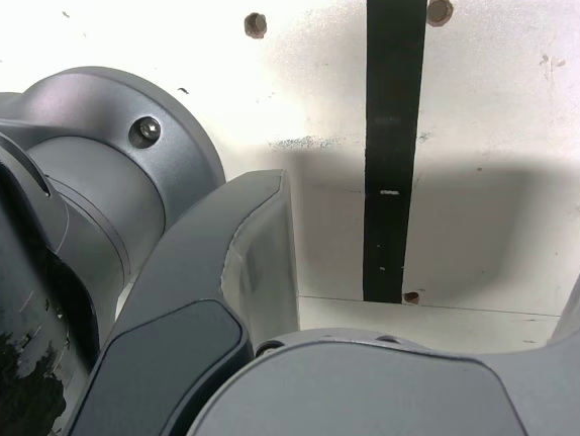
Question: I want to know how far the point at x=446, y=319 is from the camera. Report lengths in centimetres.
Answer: 21.2 centimeters

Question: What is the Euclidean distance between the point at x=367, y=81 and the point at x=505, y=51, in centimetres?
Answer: 4.8 centimeters

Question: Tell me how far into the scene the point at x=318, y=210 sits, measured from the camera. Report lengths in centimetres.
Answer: 18.6 centimeters

